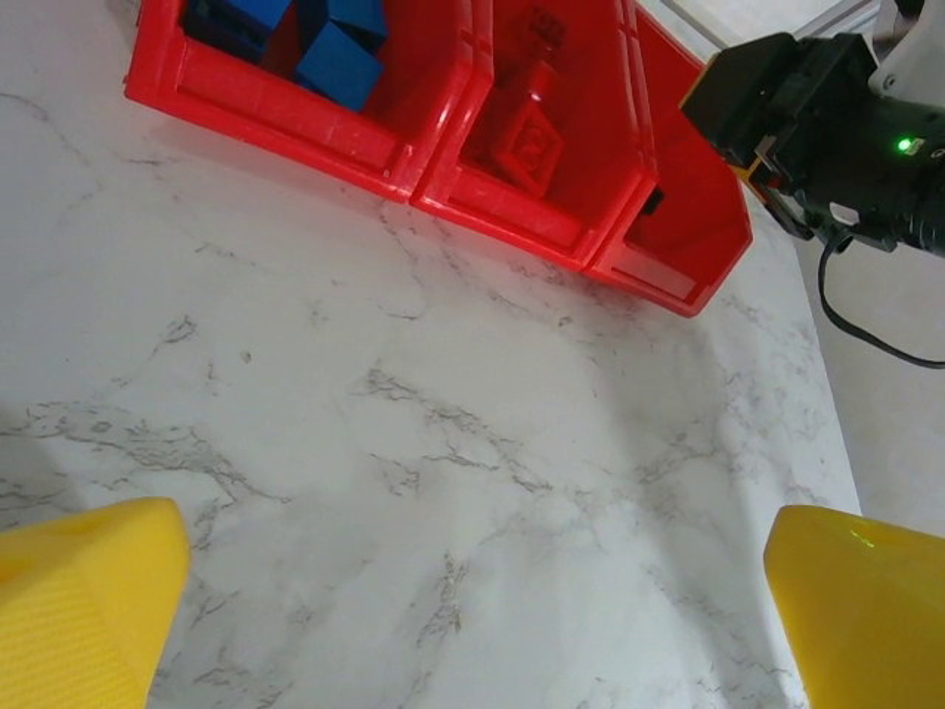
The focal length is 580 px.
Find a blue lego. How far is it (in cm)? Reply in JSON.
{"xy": [335, 67], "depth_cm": 26.0}
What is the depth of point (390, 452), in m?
0.27
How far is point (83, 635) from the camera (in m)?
0.07
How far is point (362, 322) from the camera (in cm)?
27.4
